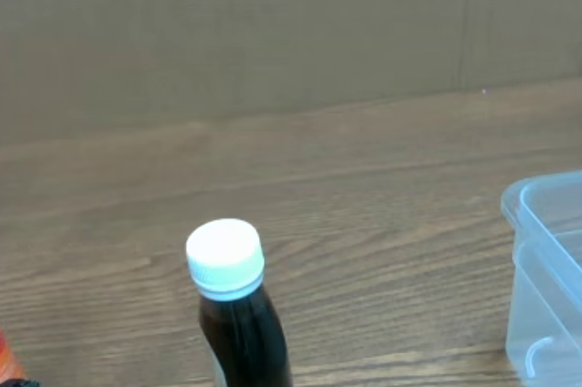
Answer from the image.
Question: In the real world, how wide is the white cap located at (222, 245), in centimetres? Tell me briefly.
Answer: The width across the white cap located at (222, 245) works out to 2.8 centimetres.

